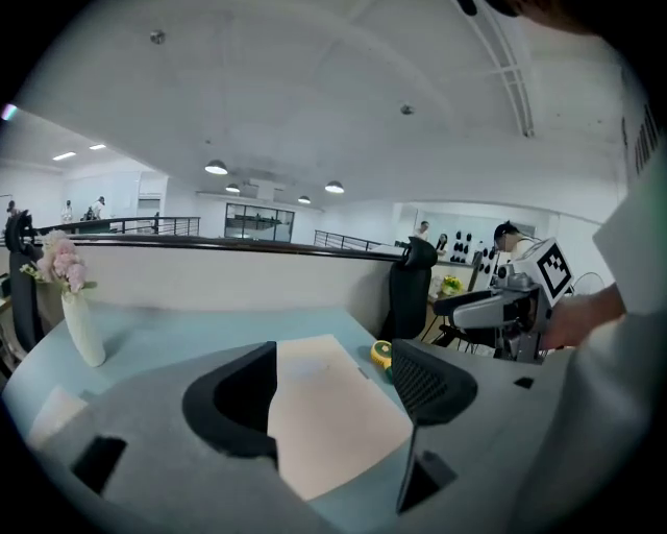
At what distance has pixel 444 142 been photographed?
2.323 m

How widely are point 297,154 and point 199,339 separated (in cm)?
529.8

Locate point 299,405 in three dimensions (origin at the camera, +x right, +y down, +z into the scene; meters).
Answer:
(-0.062, 0.274, 0.238)

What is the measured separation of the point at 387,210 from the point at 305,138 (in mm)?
3023

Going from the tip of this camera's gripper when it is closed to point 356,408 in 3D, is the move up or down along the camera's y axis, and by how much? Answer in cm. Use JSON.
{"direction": "down", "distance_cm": 23.8}

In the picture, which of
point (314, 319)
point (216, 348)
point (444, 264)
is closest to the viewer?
point (216, 348)

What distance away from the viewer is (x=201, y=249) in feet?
1.451

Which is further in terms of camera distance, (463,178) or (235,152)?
(235,152)

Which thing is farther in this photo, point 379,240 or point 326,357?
point 379,240

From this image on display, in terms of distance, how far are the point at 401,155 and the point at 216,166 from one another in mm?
4347

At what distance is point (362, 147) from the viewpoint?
11.601 feet

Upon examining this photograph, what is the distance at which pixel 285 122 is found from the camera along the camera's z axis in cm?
277.9

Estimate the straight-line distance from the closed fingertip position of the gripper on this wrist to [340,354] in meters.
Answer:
0.328

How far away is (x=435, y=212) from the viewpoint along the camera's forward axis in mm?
4331

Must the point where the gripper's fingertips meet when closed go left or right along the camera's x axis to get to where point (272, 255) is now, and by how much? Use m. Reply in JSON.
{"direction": "left", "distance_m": 0.232}

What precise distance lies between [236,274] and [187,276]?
18.1 centimetres

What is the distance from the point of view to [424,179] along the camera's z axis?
9.669 ft

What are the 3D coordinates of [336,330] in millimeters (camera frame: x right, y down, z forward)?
(16, 252, 566)

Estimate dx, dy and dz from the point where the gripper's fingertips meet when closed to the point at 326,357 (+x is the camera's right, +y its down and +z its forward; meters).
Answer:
(-0.021, 0.185, 0.254)

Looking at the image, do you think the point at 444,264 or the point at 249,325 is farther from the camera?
the point at 444,264

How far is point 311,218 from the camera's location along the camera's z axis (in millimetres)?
7545

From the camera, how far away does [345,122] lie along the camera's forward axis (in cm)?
269.2

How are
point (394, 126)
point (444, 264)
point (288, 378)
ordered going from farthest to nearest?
point (394, 126) → point (444, 264) → point (288, 378)

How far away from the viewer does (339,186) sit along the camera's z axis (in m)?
4.014

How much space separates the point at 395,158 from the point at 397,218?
1.658 m

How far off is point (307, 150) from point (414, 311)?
491.1 centimetres

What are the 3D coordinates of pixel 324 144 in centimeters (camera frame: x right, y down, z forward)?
(-19.6, -319.9, 359.4)
